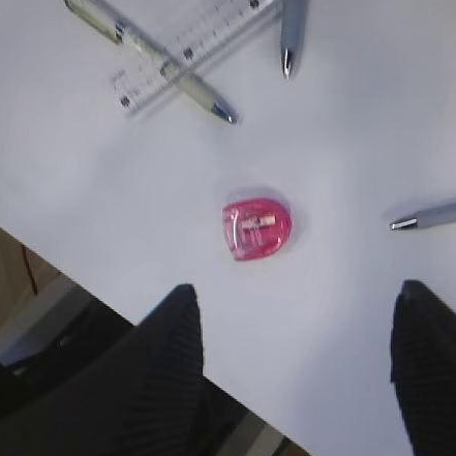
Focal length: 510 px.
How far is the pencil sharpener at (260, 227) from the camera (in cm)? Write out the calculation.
True size ≈ 4.1 cm
Edge pixels: (224, 234), (291, 222)
Size in the image = √((291 − 224)² + (234 − 222)²) = 68 px
Depth = focal length × true size ÷ size in the image = 510 × 4.1 ÷ 68 = 30.8 cm
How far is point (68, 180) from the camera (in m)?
0.34
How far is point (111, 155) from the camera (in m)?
0.33
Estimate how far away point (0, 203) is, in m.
0.35
